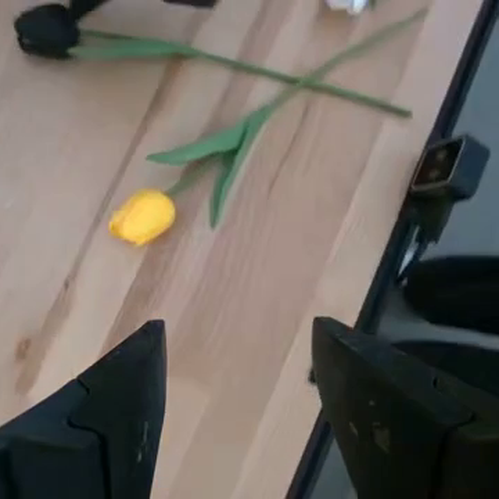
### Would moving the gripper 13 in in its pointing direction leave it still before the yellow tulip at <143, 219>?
no

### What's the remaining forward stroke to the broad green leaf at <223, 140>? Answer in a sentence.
Along the gripper's pointing direction, the broad green leaf at <223, 140> lies ahead of the fingertips by 281 mm.

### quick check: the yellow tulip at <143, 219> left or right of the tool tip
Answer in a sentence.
Aligning the TCP with the yellow tulip at <143, 219> requires a shift to the left.

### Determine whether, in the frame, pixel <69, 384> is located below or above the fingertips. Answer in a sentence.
Pixel <69, 384> appears below the fingertips in the frame.

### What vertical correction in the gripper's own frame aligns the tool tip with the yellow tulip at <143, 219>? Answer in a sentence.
The TCP, moving up or down in the gripper frame to center on the yellow tulip at <143, 219>, needs to go 32 mm down.

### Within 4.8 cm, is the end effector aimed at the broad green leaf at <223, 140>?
yes

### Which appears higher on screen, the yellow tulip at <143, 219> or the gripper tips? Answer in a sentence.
In the picture, the yellow tulip at <143, 219> appears higher than the gripper tips.

